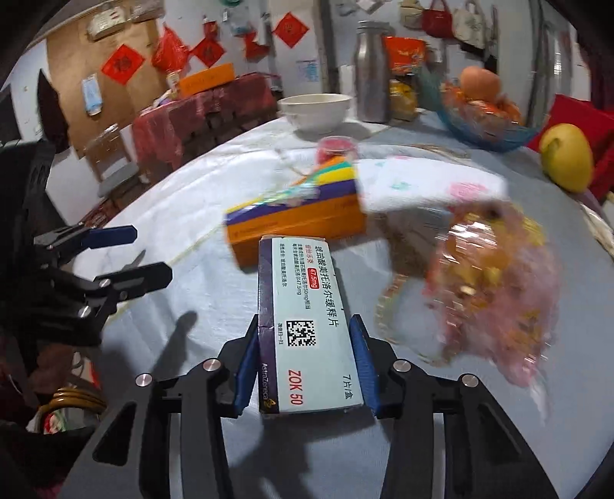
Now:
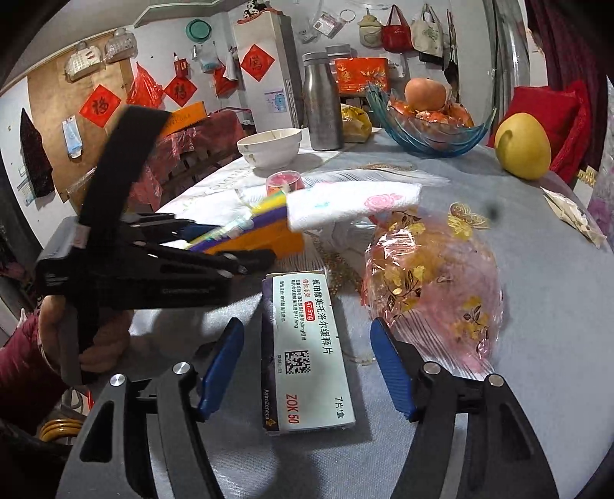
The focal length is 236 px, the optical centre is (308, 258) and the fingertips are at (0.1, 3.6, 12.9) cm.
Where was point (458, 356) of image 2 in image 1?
[507, 365]
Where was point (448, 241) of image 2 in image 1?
[521, 245]
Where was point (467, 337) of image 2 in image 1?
[518, 348]
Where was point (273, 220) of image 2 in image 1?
[342, 193]
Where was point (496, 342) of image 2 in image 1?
[541, 356]
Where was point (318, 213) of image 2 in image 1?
[397, 196]
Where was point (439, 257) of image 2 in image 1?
[513, 261]
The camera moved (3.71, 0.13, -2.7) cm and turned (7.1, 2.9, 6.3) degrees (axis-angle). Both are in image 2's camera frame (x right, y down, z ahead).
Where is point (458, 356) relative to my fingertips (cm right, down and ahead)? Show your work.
Same point in image 1: (507, 365)
Lens distortion: too large to triangulate
Depth by eye ≈ 11.6 cm
Right of the camera ≈ 9.3 cm
Down from the camera ≈ 6.1 cm
Offset = (right, down, depth) - fingertips = (9.3, 6.1, 11.6) - (0.1, 3.6, 12.9) = (9.2, 2.5, -1.3) cm
If I closed now, would that point be between the fingertips? no
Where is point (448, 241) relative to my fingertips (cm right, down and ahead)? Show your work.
Same point in image 1: (521, 245)
Lens distortion: too large to triangulate
Depth by eye ≈ 11.6 cm
Right of the camera ≈ 7.8 cm
Down from the camera ≈ -1.0 cm
Offset = (right, down, depth) - fingertips = (7.8, -1.0, 11.6) - (0.1, 3.6, 12.9) = (7.7, -4.6, -1.3) cm
If I closed now, would that point be between the fingertips? no
